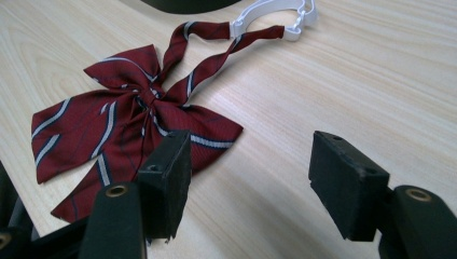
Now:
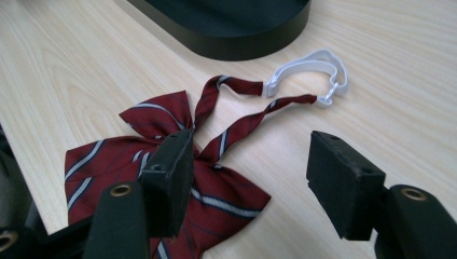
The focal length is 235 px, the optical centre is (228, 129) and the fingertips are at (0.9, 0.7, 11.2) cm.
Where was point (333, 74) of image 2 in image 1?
[301, 6]
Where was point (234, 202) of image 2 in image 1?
[204, 135]
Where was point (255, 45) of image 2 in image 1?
out of view
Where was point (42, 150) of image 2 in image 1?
[10, 117]
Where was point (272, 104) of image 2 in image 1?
[237, 38]
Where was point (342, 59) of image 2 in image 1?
out of view
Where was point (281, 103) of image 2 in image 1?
[247, 37]
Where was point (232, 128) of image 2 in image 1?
[198, 69]
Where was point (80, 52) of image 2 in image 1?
[47, 26]
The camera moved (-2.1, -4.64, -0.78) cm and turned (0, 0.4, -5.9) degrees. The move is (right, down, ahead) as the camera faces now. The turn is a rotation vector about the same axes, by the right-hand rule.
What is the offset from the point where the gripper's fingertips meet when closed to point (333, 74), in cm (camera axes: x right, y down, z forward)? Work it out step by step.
In image 1: (301, 6)
Lens distortion: small
With the camera's turn undone = (301, 6) rotated by (0, -0.4, 5.9) degrees = (311, 14)
Parallax in y = 14 - 74 = -60 px
Pixels from centre = 14 - 129 = -115 px
Depth = (focal length * move down - pixels from centre * move ahead) / parallax = (235 * (-4.64) - (-115) * (-0.78)) / (-60) = (-1090.4 - 89.7) / (-60) = -1180.1 / (-60) = 19.7 cm
Right of the camera = (x - centre x) * depth / focal length = (333 - 228) * 19.7 / 235 = 8.8 cm
Down from the camera = (y - centre y) * depth / focal length = (74 - 129) * 19.7 / 235 = -4.6 cm
From the fingertips = (right, down, depth) - fingertips = (8.8, -4.6, 19.7) - (0.9, 0.7, 11.2) = (7.9, -5.3, 8.5) cm
Between the fingers? no
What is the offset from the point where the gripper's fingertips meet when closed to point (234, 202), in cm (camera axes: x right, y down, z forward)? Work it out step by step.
In image 1: (204, 135)
Lens distortion: small
With the camera's turn undone = (204, 135) rotated by (0, -0.4, 5.9) degrees = (202, 132)
Parallax in y = 132 - 202 = -70 px
Pixels from centre = 132 - 129 = 3 px
Depth = (focal length * move down - pixels from centre * move ahead) / parallax = (235 * (-4.64) - 3 * (-0.78)) / (-70) = (-1090.4 - (-2.34)) / (-70) = -1088.06 / (-70) = 15.5 cm
Right of the camera = (x - centre x) * depth / focal length = (234 - 228) * 15.5 / 235 = 0.4 cm
Down from the camera = (y - centre y) * depth / focal length = (202 - 129) * 15.5 / 235 = 4.8 cm
From the fingertips = (right, down, depth) - fingertips = (0.4, 4.8, 15.5) - (0.9, 0.7, 11.2) = (-0.5, 4.1, 4.3) cm
Between the fingers? no
